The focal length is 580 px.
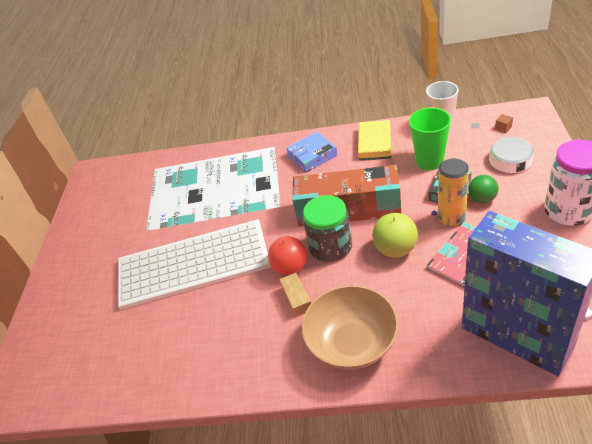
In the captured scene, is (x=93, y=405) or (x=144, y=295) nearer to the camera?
(x=93, y=405)

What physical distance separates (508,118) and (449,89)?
0.471 ft

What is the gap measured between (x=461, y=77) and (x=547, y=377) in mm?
2125

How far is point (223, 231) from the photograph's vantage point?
1190 millimetres

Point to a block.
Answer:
[295,294]

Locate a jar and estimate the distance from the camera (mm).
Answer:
(570,184), 1004 mm

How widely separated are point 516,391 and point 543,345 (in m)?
0.08

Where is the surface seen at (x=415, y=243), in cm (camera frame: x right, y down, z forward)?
(21.9, 3.9, 106.0)

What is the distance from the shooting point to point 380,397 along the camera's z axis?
902mm

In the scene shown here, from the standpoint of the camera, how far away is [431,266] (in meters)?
1.05

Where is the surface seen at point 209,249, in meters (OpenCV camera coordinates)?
(-0.175, 0.054, 1.163)

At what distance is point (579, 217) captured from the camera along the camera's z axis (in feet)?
3.45

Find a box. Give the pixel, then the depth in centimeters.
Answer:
[526, 290], 79.7 centimeters

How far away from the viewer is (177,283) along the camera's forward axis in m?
1.11

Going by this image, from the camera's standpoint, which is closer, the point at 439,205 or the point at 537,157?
the point at 439,205

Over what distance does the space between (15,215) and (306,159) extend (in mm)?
624

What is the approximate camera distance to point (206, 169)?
137.1 centimetres

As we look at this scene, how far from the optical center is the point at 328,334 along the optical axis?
992 mm

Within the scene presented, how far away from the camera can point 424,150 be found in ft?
3.93

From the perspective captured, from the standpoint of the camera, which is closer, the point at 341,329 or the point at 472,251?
the point at 472,251
